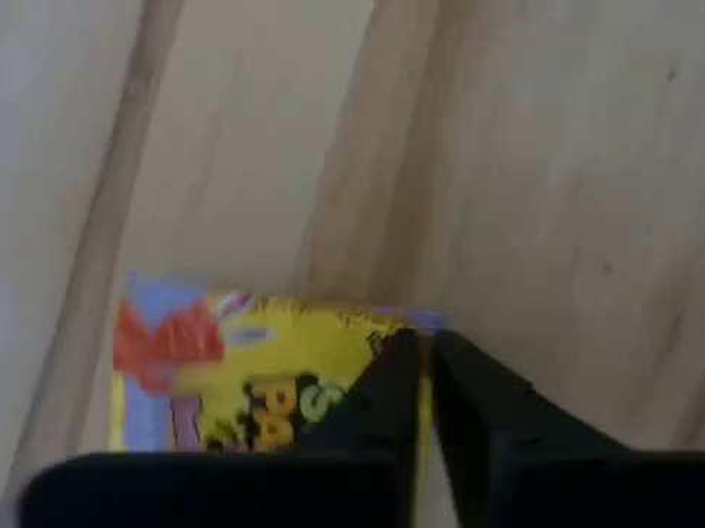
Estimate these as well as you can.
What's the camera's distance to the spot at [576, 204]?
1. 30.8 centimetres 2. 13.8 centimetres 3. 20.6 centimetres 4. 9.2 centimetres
4.
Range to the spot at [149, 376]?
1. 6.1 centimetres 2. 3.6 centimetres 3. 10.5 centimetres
3.
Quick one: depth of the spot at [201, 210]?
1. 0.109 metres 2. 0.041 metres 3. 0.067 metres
1.
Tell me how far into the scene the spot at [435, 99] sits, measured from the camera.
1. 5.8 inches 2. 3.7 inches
2.
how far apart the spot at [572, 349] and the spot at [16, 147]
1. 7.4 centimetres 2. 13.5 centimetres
2.
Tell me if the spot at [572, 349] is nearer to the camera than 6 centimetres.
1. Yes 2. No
2.
